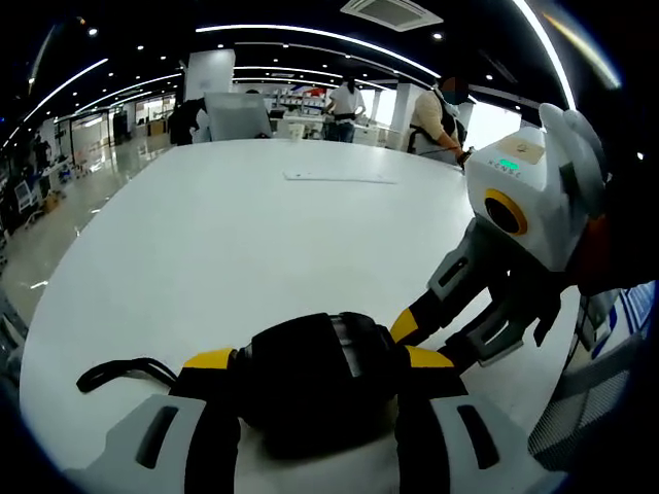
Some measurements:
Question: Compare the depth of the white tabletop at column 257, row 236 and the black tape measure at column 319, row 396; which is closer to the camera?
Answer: The black tape measure is nearer the lens.

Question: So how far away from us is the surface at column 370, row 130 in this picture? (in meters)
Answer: 3.573 m.

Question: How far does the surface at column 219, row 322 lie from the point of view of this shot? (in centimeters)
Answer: Roughly 17.1 cm.

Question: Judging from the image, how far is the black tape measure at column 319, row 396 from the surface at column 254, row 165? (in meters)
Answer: They're about 0.591 m apart.

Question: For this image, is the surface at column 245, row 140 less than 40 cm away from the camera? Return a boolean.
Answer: false

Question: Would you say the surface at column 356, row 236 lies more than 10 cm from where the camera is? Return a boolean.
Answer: true

